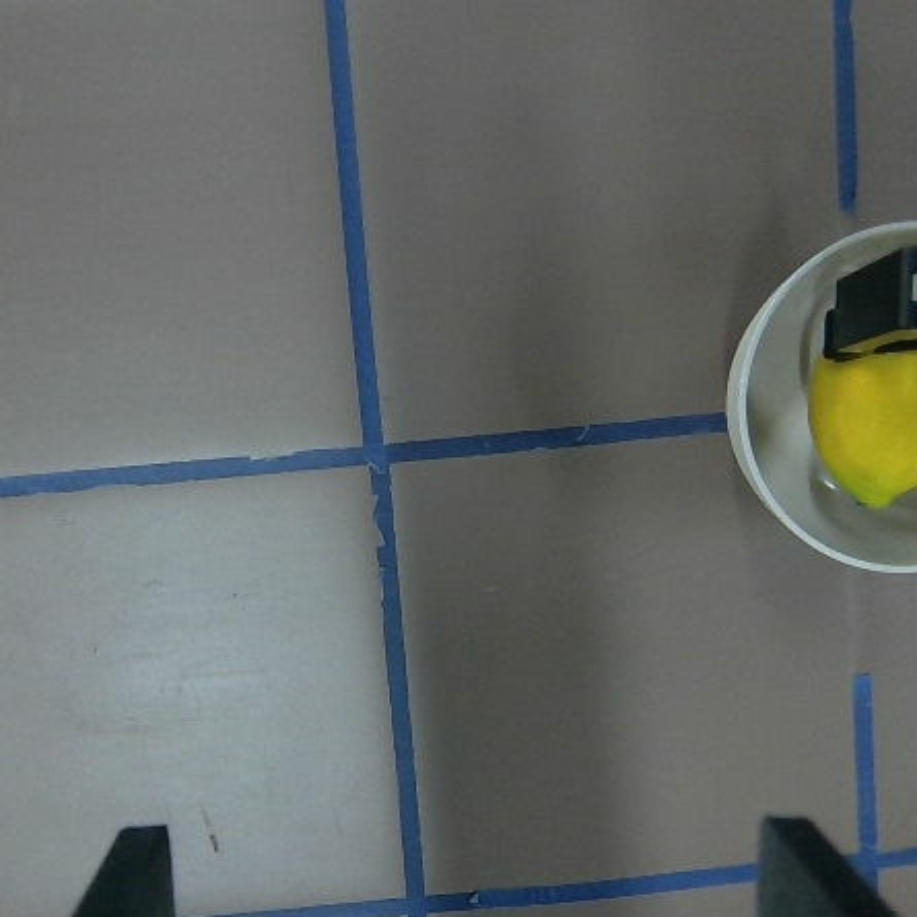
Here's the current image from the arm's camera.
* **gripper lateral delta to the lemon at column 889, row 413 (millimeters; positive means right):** 207
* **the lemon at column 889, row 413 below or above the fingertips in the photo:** above
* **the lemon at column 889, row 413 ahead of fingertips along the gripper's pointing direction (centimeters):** 26.9
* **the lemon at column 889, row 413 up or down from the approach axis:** up
